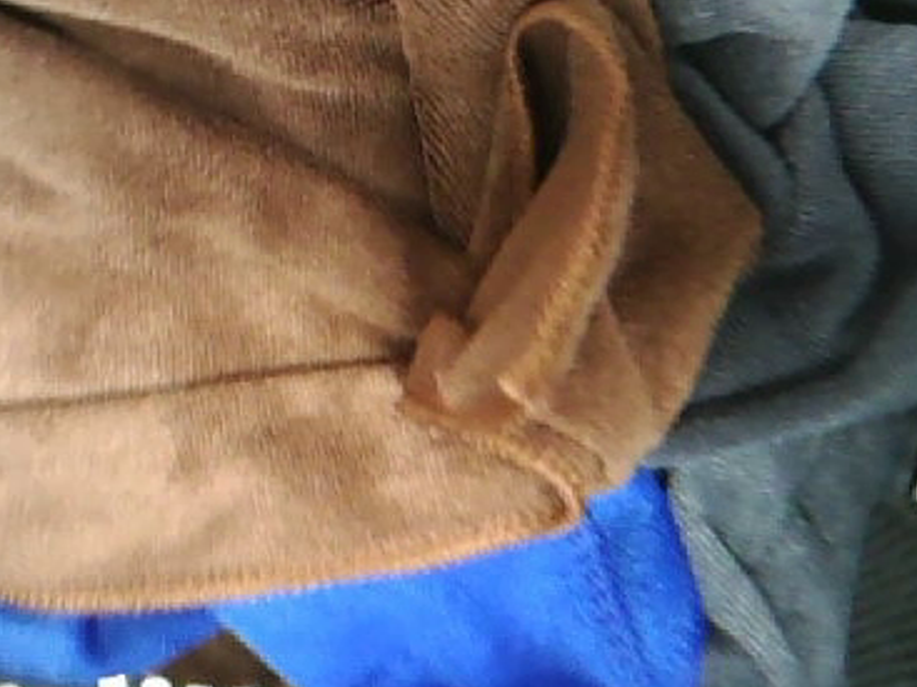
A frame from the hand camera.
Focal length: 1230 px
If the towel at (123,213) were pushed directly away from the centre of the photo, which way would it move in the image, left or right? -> left
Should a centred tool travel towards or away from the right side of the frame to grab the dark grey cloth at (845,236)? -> towards
